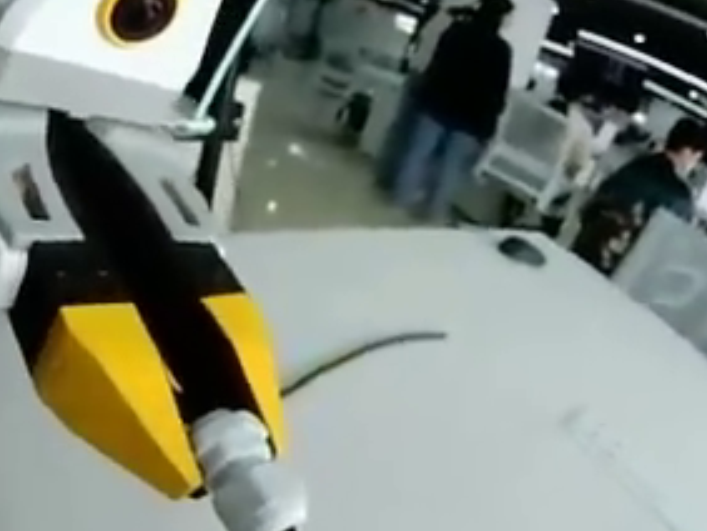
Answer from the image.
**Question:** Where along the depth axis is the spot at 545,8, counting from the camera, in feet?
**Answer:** 15.3 ft or so.

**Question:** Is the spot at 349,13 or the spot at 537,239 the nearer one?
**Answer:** The spot at 537,239 sits closer.

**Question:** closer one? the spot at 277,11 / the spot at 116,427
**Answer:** It looks like the spot at 116,427 is nearer.

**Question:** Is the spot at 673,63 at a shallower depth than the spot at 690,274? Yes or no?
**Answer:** no

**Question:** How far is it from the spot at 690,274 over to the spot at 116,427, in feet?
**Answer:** It comes to 3.9 ft.

